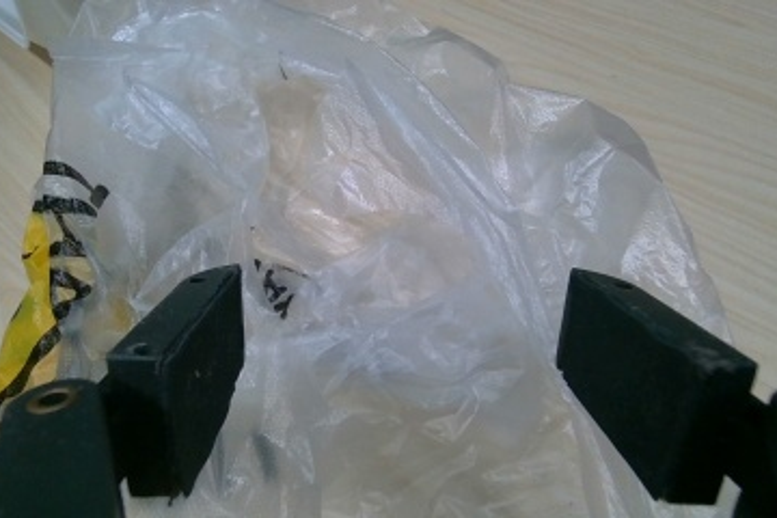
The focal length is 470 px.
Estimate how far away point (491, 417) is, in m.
0.16
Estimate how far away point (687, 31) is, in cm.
29.8
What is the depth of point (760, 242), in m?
0.21
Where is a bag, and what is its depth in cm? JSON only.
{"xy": [301, 139], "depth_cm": 22.5}
